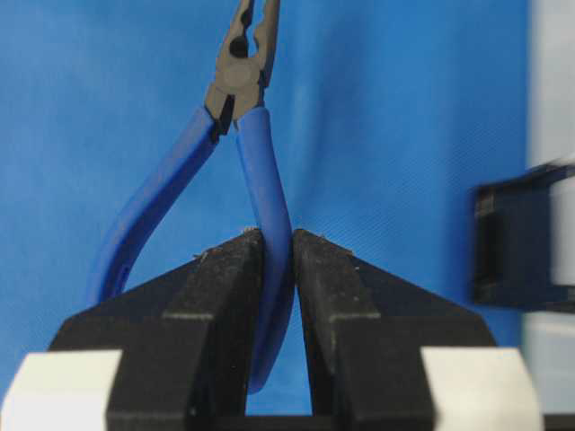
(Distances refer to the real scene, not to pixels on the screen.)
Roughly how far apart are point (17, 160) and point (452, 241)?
19.8 centimetres

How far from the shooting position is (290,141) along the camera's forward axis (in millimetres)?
253

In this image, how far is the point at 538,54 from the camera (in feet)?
0.82

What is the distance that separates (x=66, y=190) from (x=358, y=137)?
13.3 cm

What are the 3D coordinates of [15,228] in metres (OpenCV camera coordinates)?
(-0.121, 0.002, 0.263)

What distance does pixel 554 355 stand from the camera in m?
0.23

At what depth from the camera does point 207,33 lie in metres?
0.26

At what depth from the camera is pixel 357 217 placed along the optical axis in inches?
9.75

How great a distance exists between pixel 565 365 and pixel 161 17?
0.748ft

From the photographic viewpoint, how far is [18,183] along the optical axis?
0.875ft

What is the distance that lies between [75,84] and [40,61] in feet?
0.07

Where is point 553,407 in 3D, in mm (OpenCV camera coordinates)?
(107, 72, 230)

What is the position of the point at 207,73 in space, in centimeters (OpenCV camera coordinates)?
(-3.4, -6.8, 26.3)

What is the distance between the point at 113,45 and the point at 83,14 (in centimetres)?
2.1

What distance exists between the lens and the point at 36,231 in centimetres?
26.2

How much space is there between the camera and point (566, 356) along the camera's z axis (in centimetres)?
23.2

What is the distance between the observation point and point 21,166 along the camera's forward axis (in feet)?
0.88
